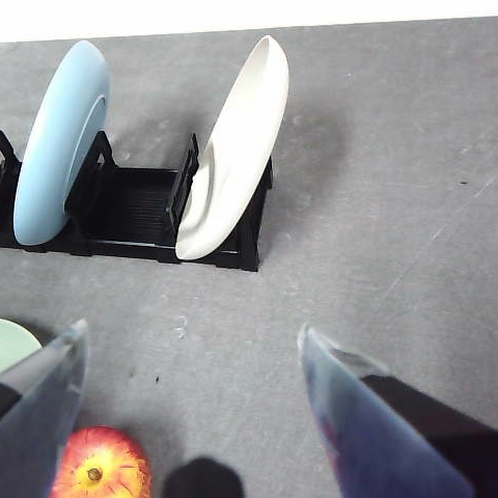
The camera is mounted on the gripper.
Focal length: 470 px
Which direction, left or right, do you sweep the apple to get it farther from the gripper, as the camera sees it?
Left

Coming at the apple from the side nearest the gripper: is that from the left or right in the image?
Right

